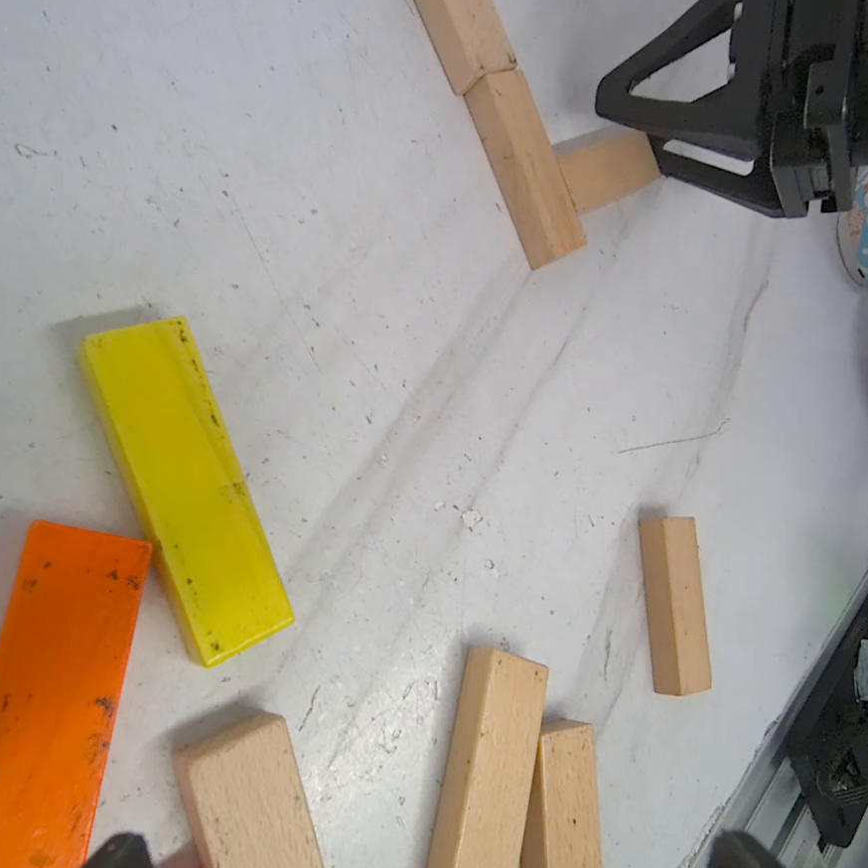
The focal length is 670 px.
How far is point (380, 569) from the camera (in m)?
0.23
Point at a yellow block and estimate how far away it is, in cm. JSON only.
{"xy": [147, 374], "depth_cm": 18.2}
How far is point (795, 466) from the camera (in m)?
0.41
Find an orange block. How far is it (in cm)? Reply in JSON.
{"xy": [41, 743], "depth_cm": 15.7}
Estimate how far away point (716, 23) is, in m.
0.27
